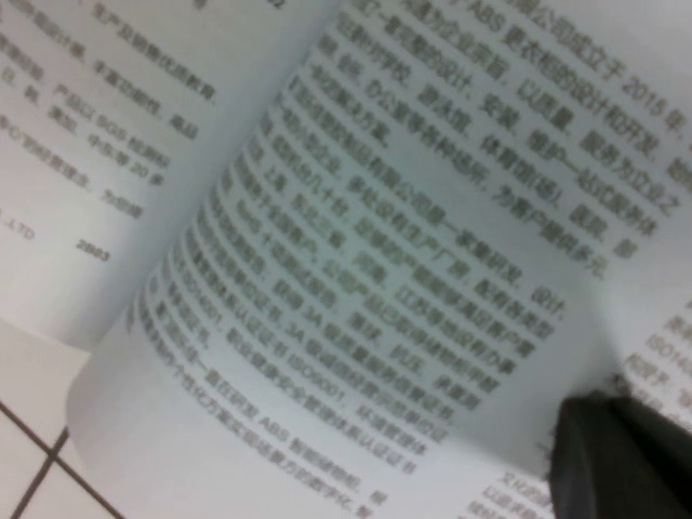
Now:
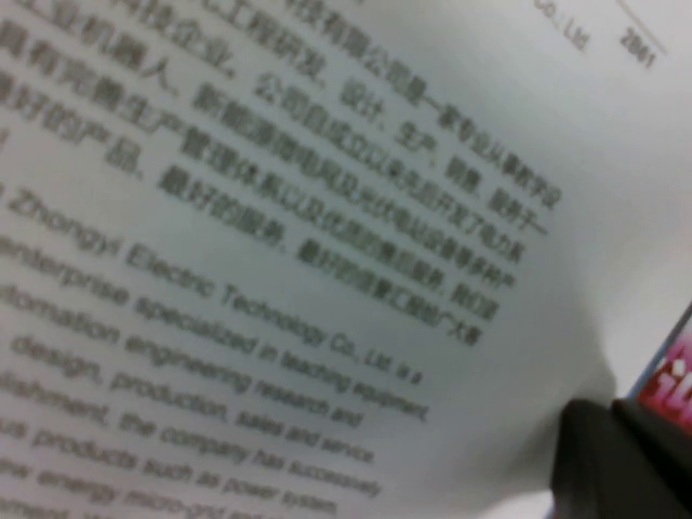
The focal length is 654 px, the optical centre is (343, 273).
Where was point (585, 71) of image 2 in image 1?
out of view
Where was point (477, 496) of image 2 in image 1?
out of view
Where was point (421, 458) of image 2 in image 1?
out of view
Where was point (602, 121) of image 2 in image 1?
out of view
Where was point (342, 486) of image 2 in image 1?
out of view
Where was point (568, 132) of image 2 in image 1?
out of view
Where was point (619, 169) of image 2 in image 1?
out of view
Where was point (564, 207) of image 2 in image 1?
out of view
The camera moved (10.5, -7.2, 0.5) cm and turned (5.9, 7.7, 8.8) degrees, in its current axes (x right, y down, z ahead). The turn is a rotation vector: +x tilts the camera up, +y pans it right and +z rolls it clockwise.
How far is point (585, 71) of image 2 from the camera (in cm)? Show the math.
Match in image 1: out of view, so can't triangulate
Depth by eye ~ 10.0 cm
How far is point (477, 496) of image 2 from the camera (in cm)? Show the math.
Match in image 1: out of view, so can't triangulate
Depth by eye ~ 11.7 cm
